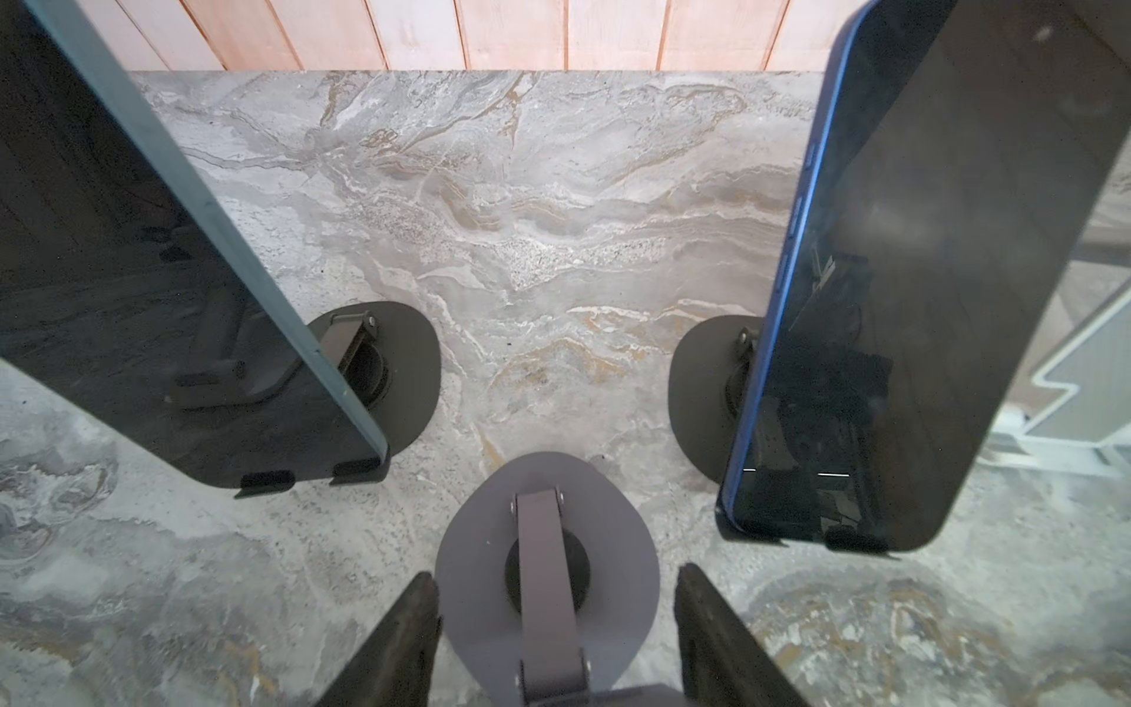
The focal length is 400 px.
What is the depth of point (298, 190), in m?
0.252
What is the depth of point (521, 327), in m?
0.204
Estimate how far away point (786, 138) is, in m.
0.252
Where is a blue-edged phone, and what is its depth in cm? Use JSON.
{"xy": [972, 121], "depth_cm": 9.7}
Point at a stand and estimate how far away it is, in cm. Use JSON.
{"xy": [713, 357], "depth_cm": 19.2}
